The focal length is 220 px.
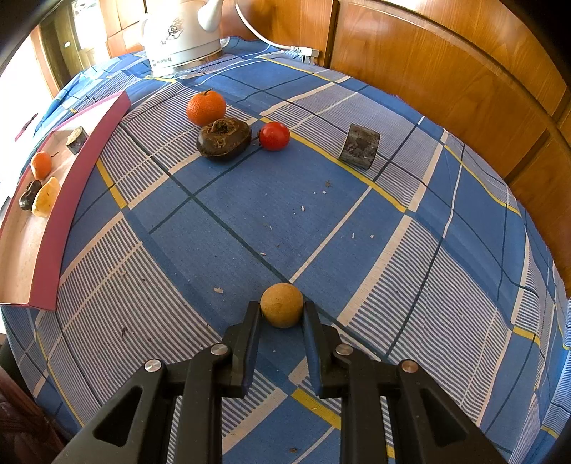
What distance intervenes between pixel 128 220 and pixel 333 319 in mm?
164

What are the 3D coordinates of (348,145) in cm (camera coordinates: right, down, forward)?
(5.4, -8.3, 15.6)

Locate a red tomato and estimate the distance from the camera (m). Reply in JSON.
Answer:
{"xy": [274, 135], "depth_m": 0.163}

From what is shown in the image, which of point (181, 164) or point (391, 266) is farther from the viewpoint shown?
point (181, 164)

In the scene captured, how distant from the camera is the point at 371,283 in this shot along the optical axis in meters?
0.134

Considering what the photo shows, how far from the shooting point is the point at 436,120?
0.247 meters

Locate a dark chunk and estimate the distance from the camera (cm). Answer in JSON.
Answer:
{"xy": [360, 146], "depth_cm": 15.2}

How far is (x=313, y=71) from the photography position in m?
0.263

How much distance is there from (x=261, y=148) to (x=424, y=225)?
0.155 meters

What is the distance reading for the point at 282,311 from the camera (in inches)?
4.32

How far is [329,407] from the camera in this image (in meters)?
0.100

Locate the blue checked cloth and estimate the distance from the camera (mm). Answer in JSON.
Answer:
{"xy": [249, 200], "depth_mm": 155}

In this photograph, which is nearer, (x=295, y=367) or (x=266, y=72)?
(x=295, y=367)

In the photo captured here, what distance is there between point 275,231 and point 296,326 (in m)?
0.063

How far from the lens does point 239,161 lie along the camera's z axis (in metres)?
0.171

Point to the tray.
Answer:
[53,228]

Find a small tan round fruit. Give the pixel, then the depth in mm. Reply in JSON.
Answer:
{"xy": [282, 305], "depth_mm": 110}

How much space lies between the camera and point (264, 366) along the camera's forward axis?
0.363 ft

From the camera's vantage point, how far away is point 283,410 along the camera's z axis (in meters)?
0.099

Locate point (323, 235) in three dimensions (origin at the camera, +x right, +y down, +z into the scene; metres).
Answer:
(0.029, -0.009, 0.147)

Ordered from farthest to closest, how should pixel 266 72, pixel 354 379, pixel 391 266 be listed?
pixel 266 72 → pixel 391 266 → pixel 354 379

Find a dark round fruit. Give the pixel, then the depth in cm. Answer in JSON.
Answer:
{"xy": [224, 139], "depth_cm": 15.2}

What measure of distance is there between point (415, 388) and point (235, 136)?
0.616 feet
